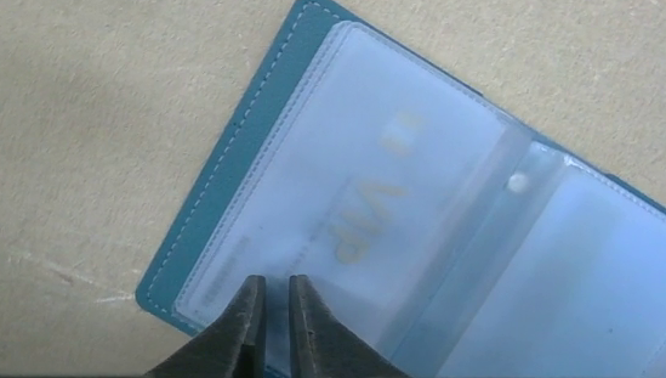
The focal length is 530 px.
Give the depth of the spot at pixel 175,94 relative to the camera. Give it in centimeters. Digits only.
15.3

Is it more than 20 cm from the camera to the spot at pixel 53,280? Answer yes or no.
No.

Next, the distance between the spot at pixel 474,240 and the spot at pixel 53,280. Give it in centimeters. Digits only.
12.6

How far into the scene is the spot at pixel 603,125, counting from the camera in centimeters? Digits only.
16.1

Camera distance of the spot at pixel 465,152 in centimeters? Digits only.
15.5

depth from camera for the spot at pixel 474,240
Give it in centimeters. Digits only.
15.4

